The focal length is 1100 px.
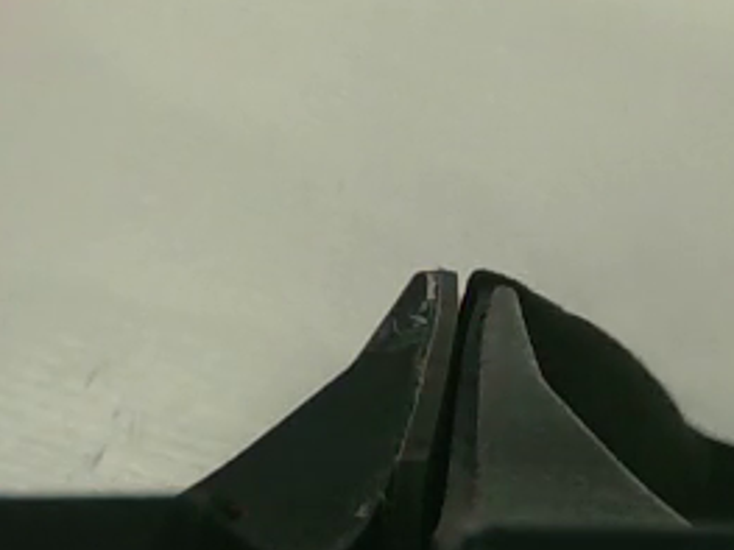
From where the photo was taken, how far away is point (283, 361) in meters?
0.33

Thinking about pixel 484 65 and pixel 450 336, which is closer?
pixel 450 336

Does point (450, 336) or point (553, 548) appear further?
point (450, 336)

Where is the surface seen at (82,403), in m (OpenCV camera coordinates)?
(-0.078, 0.035, 0.321)

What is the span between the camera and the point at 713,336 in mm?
332

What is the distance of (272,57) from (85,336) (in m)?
0.10

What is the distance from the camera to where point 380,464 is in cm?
8.7

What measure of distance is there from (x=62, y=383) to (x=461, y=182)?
12.9 centimetres

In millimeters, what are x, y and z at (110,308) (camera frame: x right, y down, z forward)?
(-73, 9, 327)

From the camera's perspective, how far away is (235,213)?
0.34 m

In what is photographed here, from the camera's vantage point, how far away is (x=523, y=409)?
98 mm

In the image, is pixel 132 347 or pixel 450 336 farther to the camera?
pixel 132 347

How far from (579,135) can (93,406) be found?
166 mm

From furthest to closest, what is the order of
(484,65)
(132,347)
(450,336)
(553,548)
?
(484,65)
(132,347)
(450,336)
(553,548)

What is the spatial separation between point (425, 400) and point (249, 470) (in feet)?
0.07

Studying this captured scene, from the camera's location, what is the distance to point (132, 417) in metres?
0.32

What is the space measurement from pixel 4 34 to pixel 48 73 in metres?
0.02

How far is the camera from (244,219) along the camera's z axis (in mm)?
335

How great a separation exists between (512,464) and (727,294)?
27.0cm

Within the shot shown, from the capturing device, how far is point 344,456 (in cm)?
8.9

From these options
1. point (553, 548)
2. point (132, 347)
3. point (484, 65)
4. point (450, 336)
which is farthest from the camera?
point (484, 65)

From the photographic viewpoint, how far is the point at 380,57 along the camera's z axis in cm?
34.9

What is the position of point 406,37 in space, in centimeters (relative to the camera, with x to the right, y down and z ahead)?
(1.3, -7.7, 35.1)
